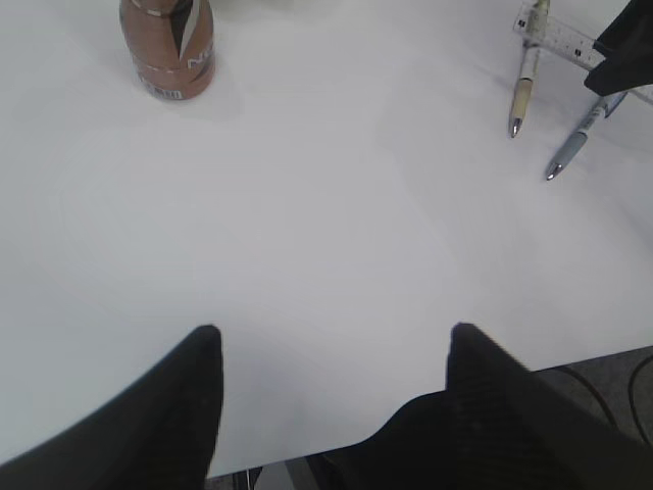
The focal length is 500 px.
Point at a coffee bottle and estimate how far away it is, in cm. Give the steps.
Position in the image: (168, 33)
Edge pixels: (130, 50), (212, 50)
Size in the image = 212 − 130 = 82 px
True size ≈ 5.2 cm
Depth = focal length × true size ÷ size in the image = 500 × 5.2 ÷ 82 = 31.7 cm
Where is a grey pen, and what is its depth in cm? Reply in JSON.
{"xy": [604, 107], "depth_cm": 47.6}
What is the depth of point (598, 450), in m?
0.07
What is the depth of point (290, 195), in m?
0.40
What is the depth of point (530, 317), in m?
0.43
